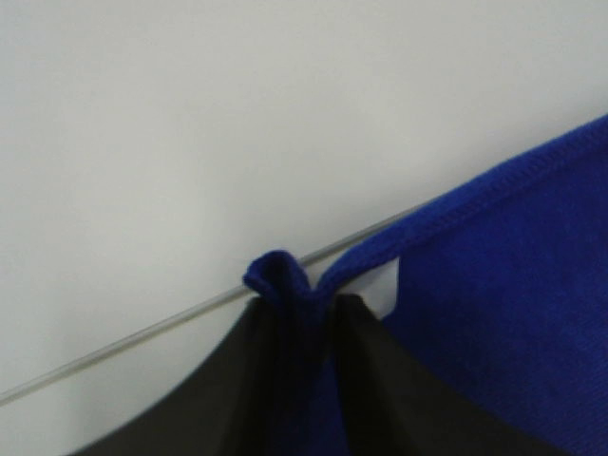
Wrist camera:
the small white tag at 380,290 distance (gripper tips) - 3.7 centimetres.
